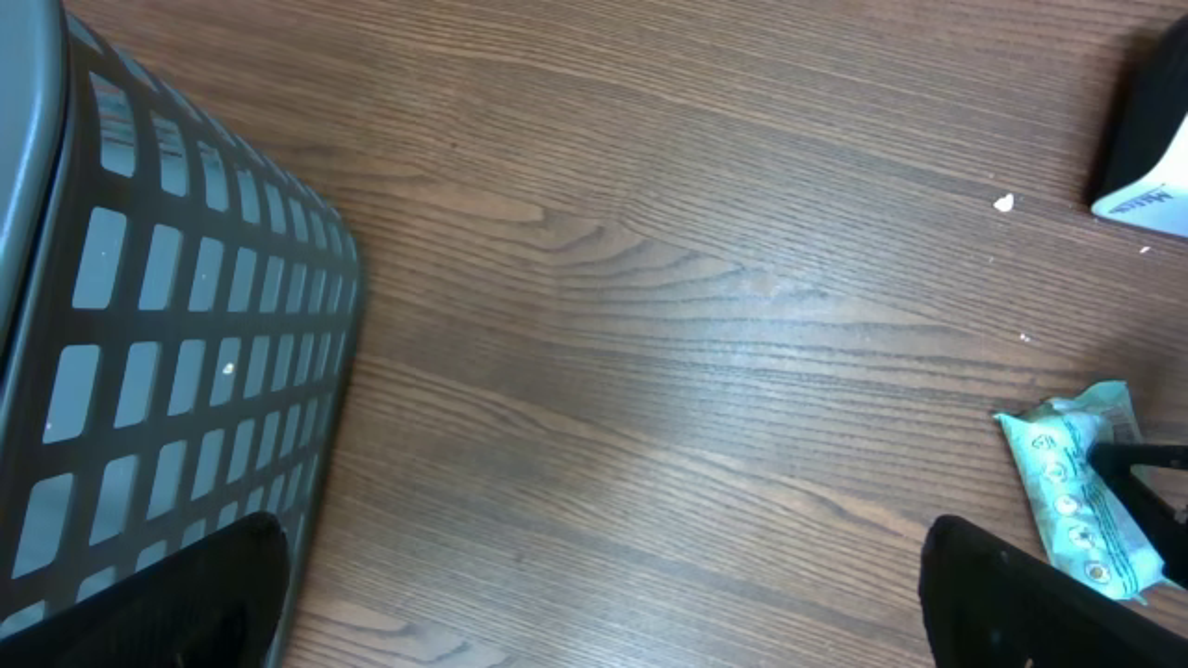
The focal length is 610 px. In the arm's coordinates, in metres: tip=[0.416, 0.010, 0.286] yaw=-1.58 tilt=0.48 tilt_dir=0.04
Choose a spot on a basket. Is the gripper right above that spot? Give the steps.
Basket: pixel (188, 372)
Going straight down, the gripper lands at: (604, 398)
Error right in the image ≈ -0.153 m
Error up in the image ≈ 0.022 m
Image right, in the arm's axes = (cos(yaw), sin(yaw)) = (cos(-1.58), sin(-1.58)) = (-0.009, -1.000)
Image up, in the arm's axes = (-sin(yaw), cos(yaw)) = (1.000, -0.009)
Move = error right * image right + error up * image up = -0.153 * (-0.009, -1.000) + 0.022 * (1.000, -0.009) = (0.023, 0.153) m
Target = tip + move = (0.416, 0.010) + (0.023, 0.153) = (0.439, 0.163) m
Length of the move = sqrt(0.023^2 + 0.153^2) = 0.155 m
Lined up (within 0.02 m)? 0.155 >= 0.02, so no
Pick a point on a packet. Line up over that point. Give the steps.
Packet: pixel (1077, 501)
Going straight down, the gripper lands at: (604, 398)
Error right in the image ≈ 0.280 m
Error up in the image ≈ -0.054 m
Image right, in the arm's axes = (cos(yaw), sin(yaw)) = (cos(-1.58), sin(-1.58)) = (-0.009, -1.000)
Image up, in the arm's axes = (-sin(yaw), cos(yaw)) = (1.000, -0.009)
Move = error right * image right + error up * image up = 0.280 * (-0.009, -1.000) + (-0.054) * (1.000, -0.009) = (-0.057, -0.280) m
Target = tip + move = (0.416, 0.010) + (-0.057, -0.280) = (0.359, -0.270) m
Length of the move = sqrt((-0.057)^2 + (-0.280)^2) = 0.286 m
Already lined up (within 0.02 m)? 0.286 >= 0.02, so no
